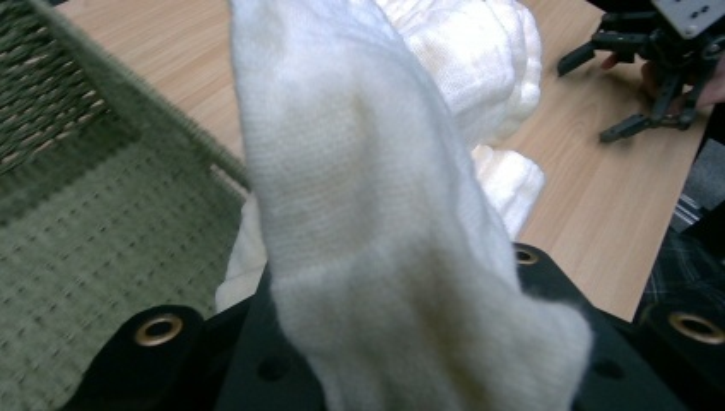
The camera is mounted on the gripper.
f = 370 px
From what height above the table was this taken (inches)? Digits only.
11.1
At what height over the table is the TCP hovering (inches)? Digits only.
7.2
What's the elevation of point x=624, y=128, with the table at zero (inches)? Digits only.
1.3
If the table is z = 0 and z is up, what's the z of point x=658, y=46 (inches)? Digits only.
3.3
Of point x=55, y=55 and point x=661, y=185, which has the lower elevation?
point x=661, y=185
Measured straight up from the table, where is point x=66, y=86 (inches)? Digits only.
1.9
